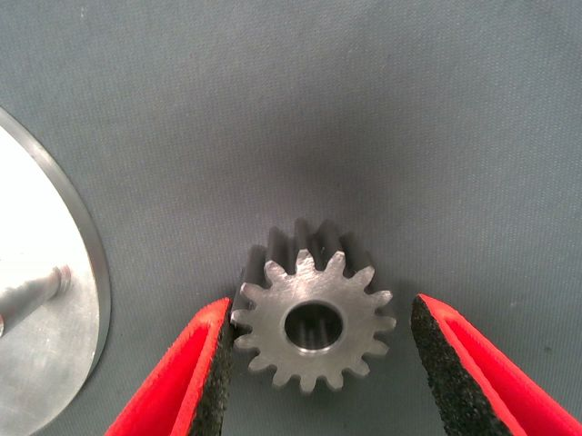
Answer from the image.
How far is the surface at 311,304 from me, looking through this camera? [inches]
3.7 inches or so.
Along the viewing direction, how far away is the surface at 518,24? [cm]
8.8 centimetres or so.
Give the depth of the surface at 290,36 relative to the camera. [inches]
Its depth is about 3.5 inches.
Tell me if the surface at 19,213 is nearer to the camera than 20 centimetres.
yes
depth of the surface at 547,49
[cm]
Its depth is about 9.0 centimetres.
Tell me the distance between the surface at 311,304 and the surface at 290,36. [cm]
Around 6.9 centimetres, point to point.
